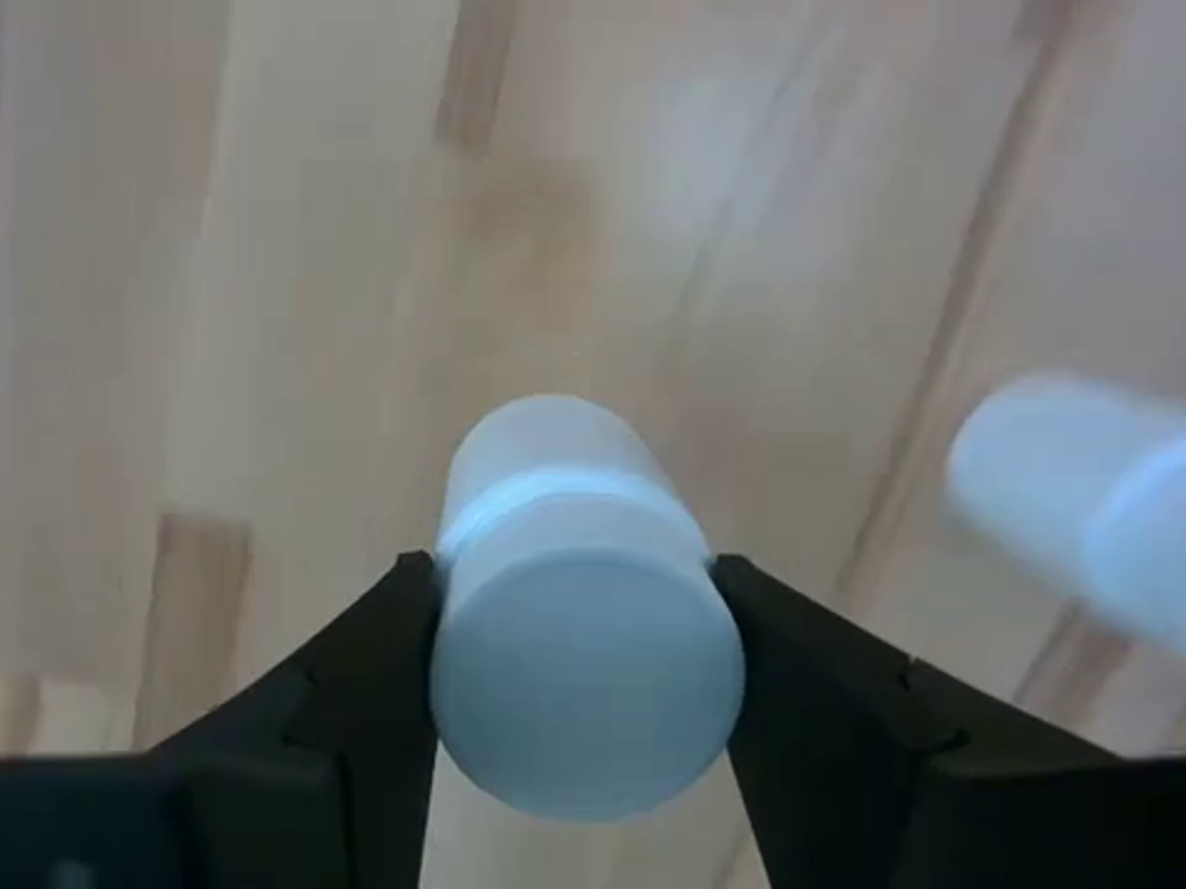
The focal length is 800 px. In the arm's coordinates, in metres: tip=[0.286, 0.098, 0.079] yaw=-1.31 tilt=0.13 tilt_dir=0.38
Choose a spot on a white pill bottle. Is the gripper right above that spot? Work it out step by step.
White pill bottle: at (584, 616)
Where the gripper would land: (575, 591)
Error right in the picture: about -0.001 m
Error up in the picture: about 0.005 m (as if seen from straight overhead; perspective puts the point's pixel below the landing spot)
Picture right, in the arm's axes = (cos(yaw), sin(yaw)) = (cos(-1.31), sin(-1.31)) = (0.258, -0.966)
Picture up, in the arm's axes = (-sin(yaw), cos(yaw)) = (0.966, 0.258)
Move = error right * picture right + error up * picture up = -0.001 * (0.258, -0.966) + 0.005 * (0.966, 0.258) = (0.005, 0.002) m
Target = tip + move = (0.286, 0.098) + (0.005, 0.002) = (0.291, 0.100) m
Distance to move = sqrt(0.005^2 + 0.002^2) = 0.005 m
Lined up (within 0.02 m)? 0.005 < 0.02, so yes
